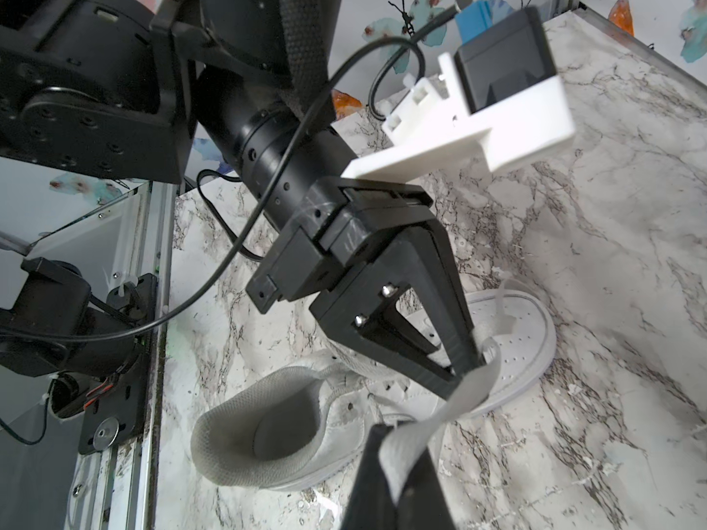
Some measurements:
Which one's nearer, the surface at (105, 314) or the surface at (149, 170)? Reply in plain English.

The surface at (149, 170) is nearer the lens.

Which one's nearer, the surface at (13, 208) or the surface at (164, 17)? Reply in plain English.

The surface at (164, 17) is nearer the lens.

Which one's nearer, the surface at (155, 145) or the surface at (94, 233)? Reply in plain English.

The surface at (155, 145) is nearer the lens.

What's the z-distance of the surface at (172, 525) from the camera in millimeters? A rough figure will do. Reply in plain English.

It's about 330 millimeters away.

